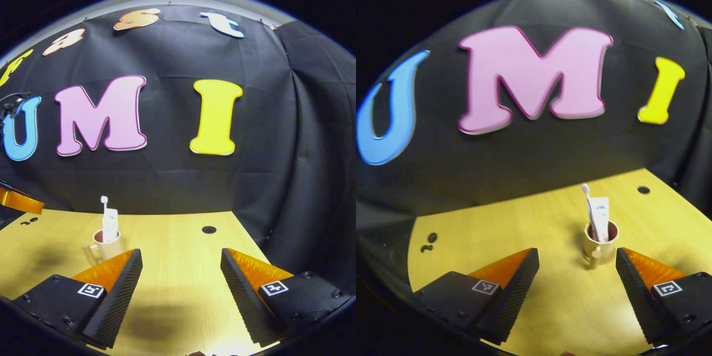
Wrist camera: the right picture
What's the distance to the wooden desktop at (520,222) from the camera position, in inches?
19.5 in
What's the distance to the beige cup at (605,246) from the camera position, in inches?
10.3 in
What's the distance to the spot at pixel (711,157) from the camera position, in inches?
15.0 in
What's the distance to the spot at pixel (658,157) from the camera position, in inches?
22.2 in
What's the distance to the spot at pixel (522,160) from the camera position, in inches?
17.6 in
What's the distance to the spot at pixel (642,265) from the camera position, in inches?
3.1 in
